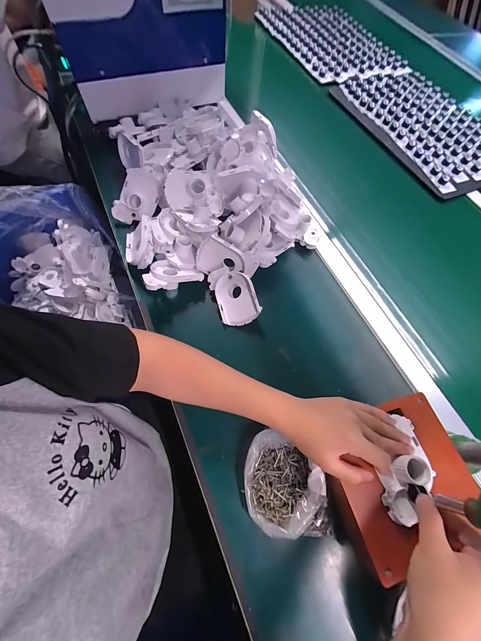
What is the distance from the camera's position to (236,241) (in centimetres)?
44.5

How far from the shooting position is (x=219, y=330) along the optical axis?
0.42 metres

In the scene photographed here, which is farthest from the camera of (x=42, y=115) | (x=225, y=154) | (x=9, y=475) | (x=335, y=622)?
(x=42, y=115)

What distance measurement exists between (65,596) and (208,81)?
0.84 m

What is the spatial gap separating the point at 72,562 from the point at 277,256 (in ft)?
1.49

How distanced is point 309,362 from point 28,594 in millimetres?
369

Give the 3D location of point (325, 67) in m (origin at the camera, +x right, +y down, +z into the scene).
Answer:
(0.251, -0.745, 0.745)

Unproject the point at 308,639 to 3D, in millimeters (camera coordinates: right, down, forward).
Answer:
(75, 353, 280)

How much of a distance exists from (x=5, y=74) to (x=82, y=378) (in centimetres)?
88.0

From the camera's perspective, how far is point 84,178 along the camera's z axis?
776 millimetres

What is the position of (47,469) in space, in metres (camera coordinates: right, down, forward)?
(-0.159, 0.122, 0.209)

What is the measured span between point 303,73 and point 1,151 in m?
0.95

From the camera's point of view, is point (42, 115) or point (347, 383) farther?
point (42, 115)

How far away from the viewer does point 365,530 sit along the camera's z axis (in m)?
0.27

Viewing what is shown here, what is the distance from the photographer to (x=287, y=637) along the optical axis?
0.28m

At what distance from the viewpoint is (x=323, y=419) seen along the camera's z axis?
282 mm

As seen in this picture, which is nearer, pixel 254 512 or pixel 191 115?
pixel 254 512

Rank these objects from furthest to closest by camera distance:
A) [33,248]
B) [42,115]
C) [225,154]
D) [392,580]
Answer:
[42,115], [33,248], [225,154], [392,580]

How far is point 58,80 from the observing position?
2.149 ft

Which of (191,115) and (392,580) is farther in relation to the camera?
(191,115)

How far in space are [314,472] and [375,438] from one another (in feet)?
0.28

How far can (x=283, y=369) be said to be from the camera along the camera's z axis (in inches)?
15.58

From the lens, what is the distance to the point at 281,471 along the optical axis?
0.33 metres
